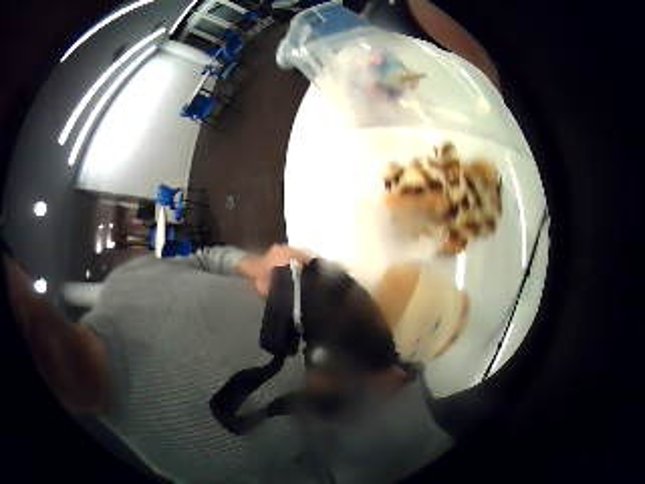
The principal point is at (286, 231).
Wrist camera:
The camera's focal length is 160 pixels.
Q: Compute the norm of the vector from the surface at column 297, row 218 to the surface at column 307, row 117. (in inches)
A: Approximately 9.1 in
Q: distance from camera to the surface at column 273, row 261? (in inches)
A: Approximately 10.5 in
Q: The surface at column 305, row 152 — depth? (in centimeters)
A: Approximately 30.0 cm
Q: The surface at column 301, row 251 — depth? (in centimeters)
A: Approximately 28.4 cm
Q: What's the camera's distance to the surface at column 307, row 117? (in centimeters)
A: Approximately 29.9 cm
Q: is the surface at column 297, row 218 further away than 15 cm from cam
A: Yes
